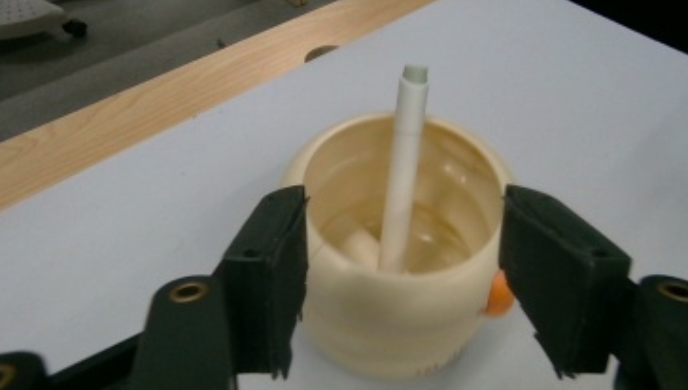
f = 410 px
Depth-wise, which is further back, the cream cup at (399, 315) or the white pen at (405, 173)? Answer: The white pen
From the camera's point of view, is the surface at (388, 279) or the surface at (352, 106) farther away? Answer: The surface at (352, 106)
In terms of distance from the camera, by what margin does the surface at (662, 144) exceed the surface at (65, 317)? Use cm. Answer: 7.6 centimeters
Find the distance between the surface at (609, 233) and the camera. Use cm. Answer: 26.0 centimeters
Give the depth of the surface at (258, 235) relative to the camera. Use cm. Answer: 7.9 centimeters
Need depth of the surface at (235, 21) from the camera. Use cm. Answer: 154.9 centimeters
